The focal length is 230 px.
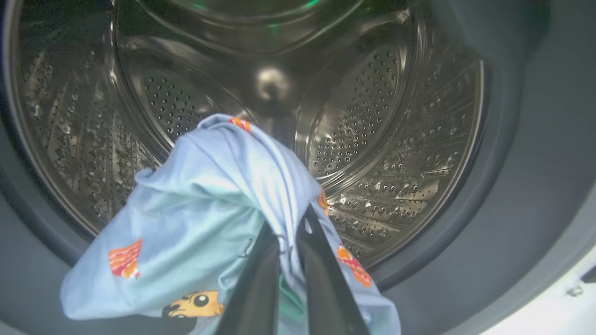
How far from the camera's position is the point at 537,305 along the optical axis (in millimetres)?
131

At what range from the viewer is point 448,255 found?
155mm

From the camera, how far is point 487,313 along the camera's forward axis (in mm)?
124

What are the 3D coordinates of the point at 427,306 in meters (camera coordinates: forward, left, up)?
(0.156, -0.091, -0.088)

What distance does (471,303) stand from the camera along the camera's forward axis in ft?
0.43

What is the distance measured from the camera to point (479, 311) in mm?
126

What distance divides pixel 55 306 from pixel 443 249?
26.2 centimetres

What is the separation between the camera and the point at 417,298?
0.542 ft

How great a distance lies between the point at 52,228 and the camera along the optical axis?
6.00 inches

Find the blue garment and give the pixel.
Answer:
(209, 205)

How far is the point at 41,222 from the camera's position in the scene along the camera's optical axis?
0.14 m

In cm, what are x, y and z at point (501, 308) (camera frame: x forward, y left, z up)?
(11.9, -11.2, -7.0)
